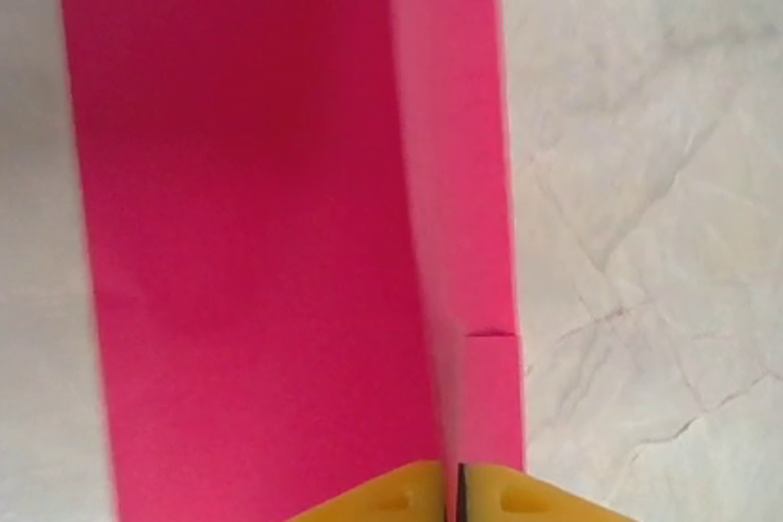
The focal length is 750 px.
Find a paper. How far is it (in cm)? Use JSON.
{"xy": [258, 139], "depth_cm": 15.8}
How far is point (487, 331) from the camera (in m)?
0.20
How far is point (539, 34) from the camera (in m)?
0.20
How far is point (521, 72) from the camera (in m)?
0.20
